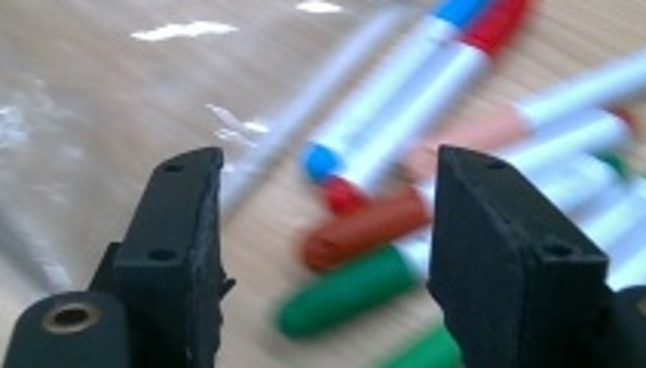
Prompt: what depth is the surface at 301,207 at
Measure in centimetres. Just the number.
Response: 24.7

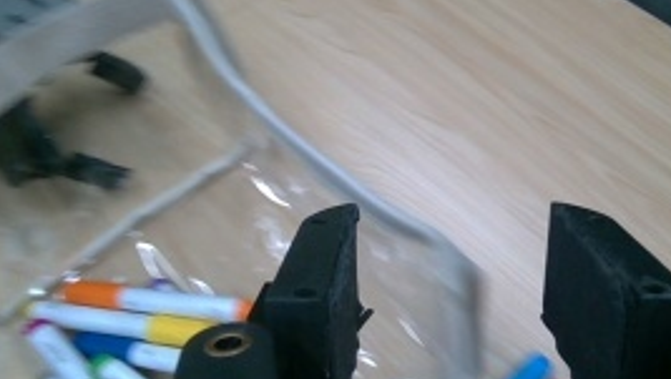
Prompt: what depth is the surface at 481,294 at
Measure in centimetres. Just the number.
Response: 35.5

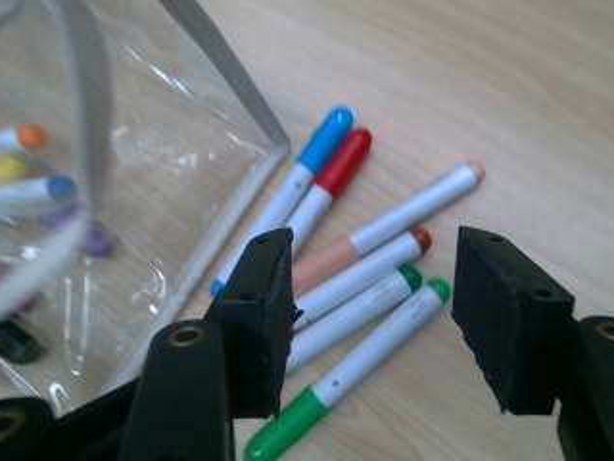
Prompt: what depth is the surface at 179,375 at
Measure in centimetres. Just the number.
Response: 6.1

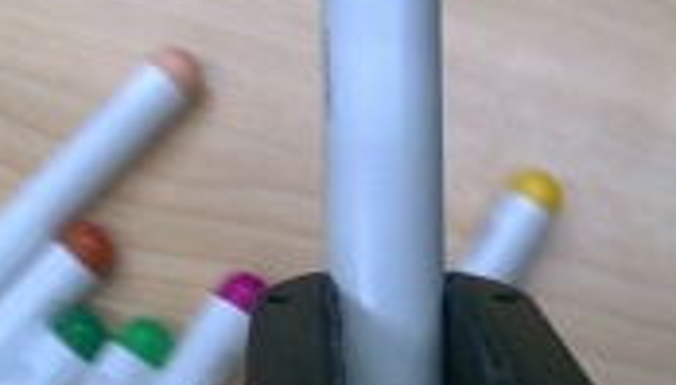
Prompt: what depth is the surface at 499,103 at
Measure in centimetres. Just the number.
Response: 23.1

